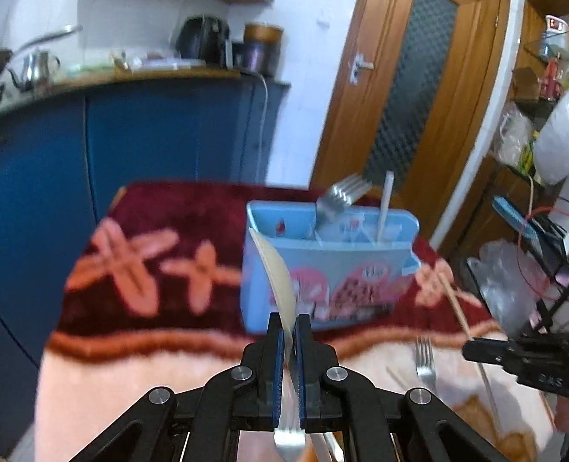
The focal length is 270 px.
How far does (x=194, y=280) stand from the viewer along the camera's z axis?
0.282 metres

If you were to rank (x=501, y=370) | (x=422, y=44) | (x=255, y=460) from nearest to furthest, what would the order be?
1. (x=255, y=460)
2. (x=501, y=370)
3. (x=422, y=44)

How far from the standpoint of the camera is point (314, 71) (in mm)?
1352

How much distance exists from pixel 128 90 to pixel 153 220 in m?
0.438

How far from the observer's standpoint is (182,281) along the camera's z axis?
277mm

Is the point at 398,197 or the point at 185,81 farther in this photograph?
the point at 398,197

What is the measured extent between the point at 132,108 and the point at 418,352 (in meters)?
0.792

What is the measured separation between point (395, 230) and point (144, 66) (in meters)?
1.001

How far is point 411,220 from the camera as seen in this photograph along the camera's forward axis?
0.288m

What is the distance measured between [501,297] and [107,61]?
1.422 m

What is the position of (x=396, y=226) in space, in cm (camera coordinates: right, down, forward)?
(13.4, -0.7, 30.0)

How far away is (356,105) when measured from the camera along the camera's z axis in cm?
129.3

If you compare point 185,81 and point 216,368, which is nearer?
point 216,368

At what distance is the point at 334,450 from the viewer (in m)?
0.151

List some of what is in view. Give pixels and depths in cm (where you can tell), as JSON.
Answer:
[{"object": "metal fork", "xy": [341, 198], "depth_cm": 24.4}, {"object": "wooden door", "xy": [410, 86], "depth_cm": 116.8}, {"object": "light blue utensil box", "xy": [324, 284], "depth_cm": 22.6}, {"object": "cream plastic spoon", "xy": [275, 269]}, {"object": "white utensil handle", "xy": [385, 203], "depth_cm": 27.6}]

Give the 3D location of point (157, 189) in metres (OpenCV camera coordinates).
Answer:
(-0.226, -0.077, 0.435)

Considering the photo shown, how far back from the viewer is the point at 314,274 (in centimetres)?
21.5

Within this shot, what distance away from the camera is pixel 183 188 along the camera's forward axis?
0.456 meters
